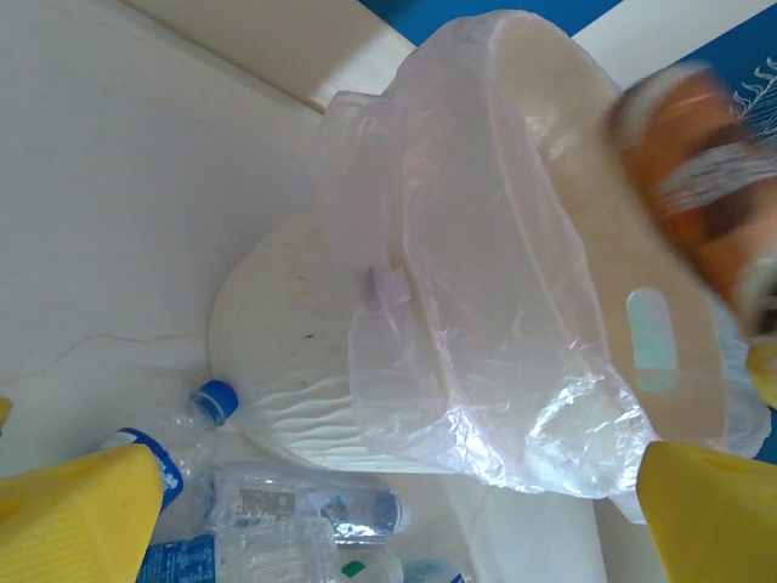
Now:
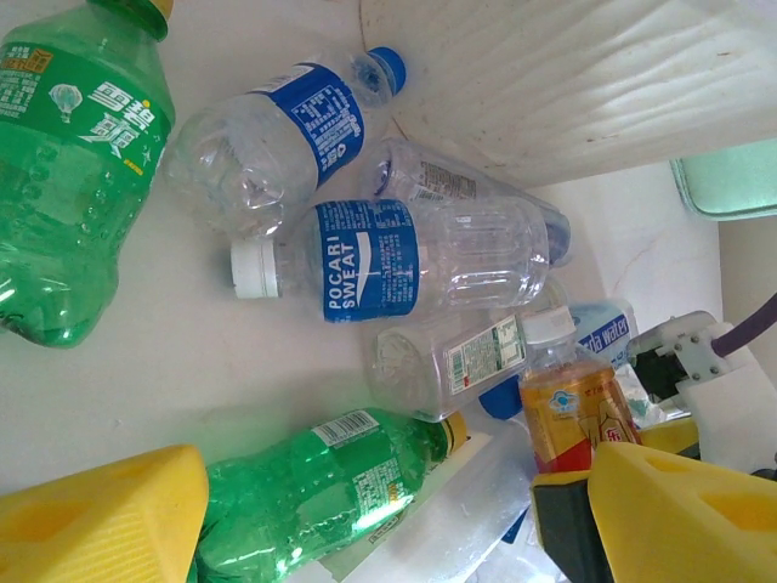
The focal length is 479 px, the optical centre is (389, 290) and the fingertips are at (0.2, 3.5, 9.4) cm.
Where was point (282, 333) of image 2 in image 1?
out of view
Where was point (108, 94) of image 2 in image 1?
out of view
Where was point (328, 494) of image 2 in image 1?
out of view
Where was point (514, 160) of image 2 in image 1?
[332, 466]
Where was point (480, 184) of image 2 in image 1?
[300, 493]
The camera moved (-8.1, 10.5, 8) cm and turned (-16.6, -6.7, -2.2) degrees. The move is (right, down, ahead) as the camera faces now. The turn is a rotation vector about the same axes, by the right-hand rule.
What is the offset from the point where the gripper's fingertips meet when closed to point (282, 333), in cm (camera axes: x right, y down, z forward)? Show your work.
In image 1: out of view, so can't triangulate
Estimated depth ≈ 26.5 cm
Right of the camera = (x - centre x) · depth / focal length = (282 - 389) · 26.5 / 479 = -5.9 cm
Down from the camera = (y - centre y) · depth / focal length = (333 - 290) · 26.5 / 479 = 2.4 cm
Offset = (right, down, depth) - fingertips = (-5.9, 2.4, 26.5) - (0.2, 3.5, 9.4) = (-6.1, -1.1, 17.1) cm
Between the fingers? no
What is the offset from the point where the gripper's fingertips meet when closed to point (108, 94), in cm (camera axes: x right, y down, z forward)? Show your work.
In image 1: out of view, so can't triangulate
Estimated depth ≈ 16.8 cm
Right of the camera ≈ -10.0 cm
Down from the camera ≈ -7.0 cm
Offset = (right, down, depth) - fingertips = (-10.0, -7.0, 16.8) - (0.2, 3.5, 9.4) = (-10.2, -10.5, 7.4) cm
Between the fingers? no
